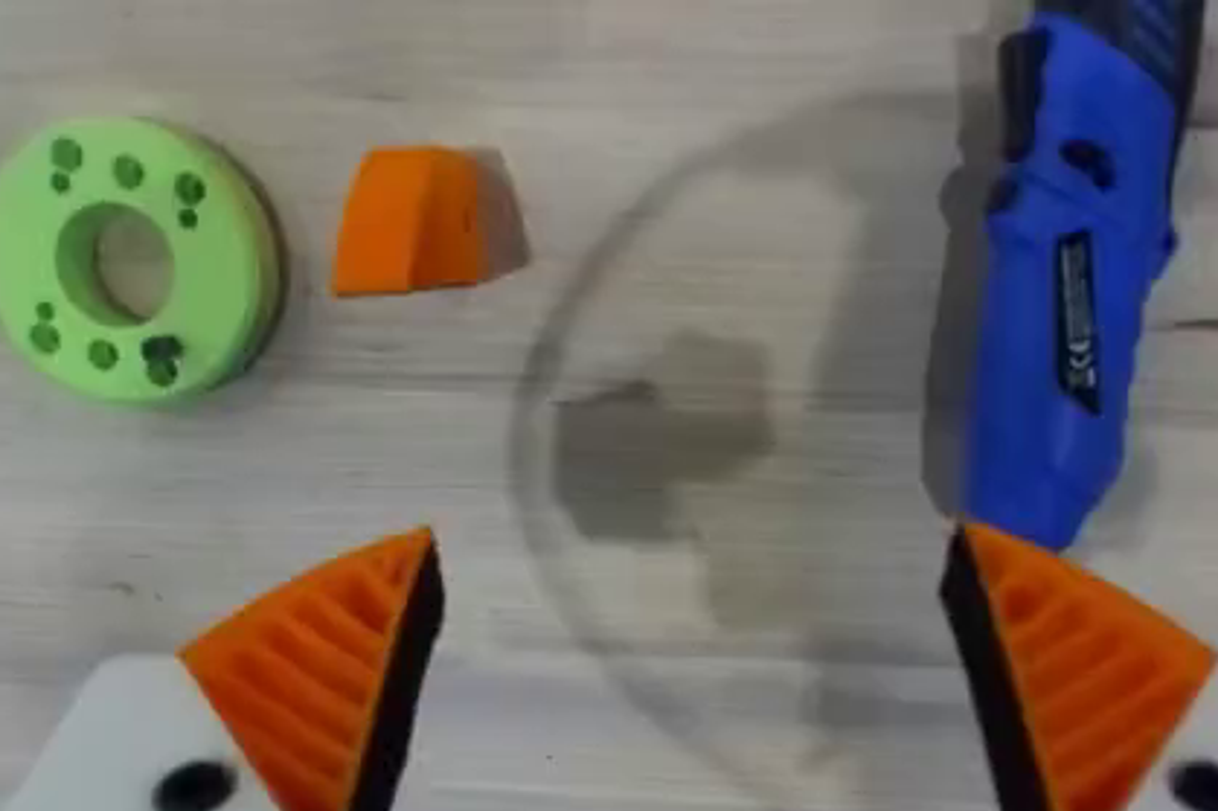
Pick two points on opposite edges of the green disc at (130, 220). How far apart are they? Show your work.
True size ≈ 8.6 cm
Endpoints: (130, 120), (130, 402)
Size in the image = 402 - 120 = 282 px
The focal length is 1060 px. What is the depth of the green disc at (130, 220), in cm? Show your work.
Distance = focal length × true size / size in the image = 1060 × 8.6 / 282 = 32.3 cm
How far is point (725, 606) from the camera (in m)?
0.368
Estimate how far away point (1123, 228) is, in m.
0.294
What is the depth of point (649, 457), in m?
0.357
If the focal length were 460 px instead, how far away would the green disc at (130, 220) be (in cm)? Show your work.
Distance = focal length × true size / size in the image = 460 × 8.6 / 282 = 14.0 cm
